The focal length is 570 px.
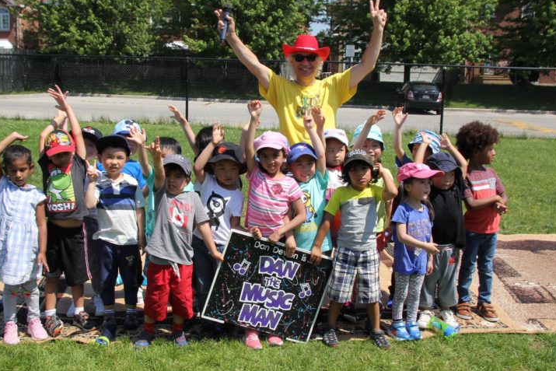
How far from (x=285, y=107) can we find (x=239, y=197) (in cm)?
79

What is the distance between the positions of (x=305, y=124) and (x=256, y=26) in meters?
24.6

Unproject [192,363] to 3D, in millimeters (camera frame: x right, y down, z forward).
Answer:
(-547, 1136, 3636)

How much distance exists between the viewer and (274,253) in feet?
13.2

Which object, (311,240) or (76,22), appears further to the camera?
(76,22)

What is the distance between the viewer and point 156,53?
32.5 metres

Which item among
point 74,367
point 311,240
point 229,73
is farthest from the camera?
point 229,73

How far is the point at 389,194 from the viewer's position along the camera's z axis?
397 cm

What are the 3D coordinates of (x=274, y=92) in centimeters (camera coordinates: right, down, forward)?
(-3, -72, 439)

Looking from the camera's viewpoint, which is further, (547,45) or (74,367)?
(547,45)

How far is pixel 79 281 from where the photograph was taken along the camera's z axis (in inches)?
165

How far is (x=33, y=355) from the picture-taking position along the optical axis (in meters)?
3.67

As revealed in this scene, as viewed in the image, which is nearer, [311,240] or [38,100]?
[311,240]

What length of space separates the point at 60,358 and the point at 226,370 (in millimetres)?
1085

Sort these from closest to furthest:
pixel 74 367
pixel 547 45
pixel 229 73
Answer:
pixel 74 367 → pixel 229 73 → pixel 547 45

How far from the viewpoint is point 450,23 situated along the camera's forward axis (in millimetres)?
26680

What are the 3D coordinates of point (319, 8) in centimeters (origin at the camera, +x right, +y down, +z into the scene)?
(225, -949, 3025)

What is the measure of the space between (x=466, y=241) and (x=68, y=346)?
3067 millimetres

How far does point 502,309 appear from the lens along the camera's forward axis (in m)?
4.71

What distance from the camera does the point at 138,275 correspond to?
14.1 ft

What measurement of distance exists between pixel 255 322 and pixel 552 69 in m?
14.9

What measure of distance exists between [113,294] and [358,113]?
14.8 meters

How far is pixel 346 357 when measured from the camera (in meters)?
3.80
